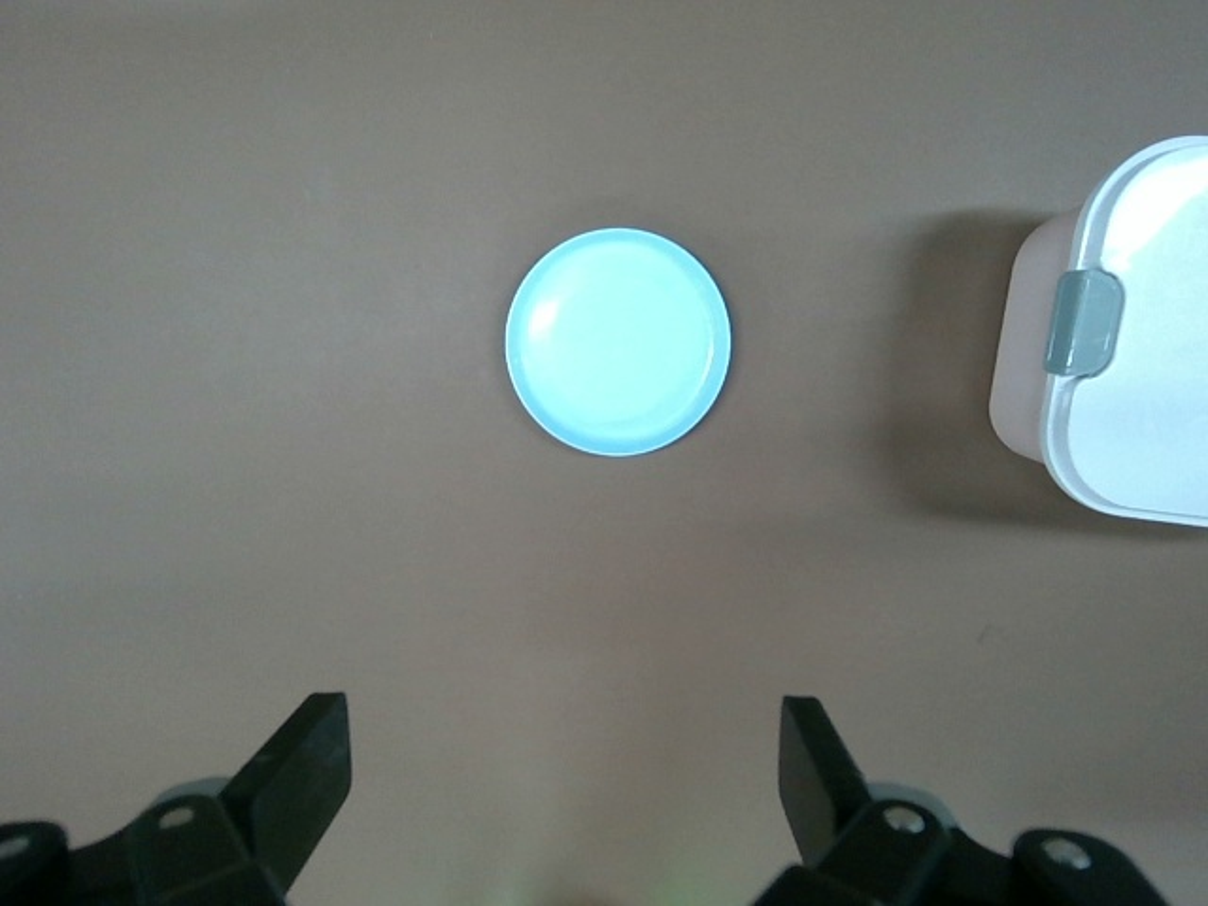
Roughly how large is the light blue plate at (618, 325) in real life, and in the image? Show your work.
Real span ~ 18.6 cm
Edges: (618, 229), (618, 455)
Span in the image = 455 - 229 = 226 px
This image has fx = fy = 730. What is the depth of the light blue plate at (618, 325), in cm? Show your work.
Depth = focal length * real span / span in the image = 730 * 18.6 / 226 = 60.1 cm
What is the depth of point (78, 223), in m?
0.623
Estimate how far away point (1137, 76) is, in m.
0.577
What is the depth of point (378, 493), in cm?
64.8
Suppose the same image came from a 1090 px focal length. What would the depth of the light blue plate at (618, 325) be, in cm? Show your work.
Depth = focal length * real span / span in the image = 1090 * 18.6 / 226 = 89.7 cm
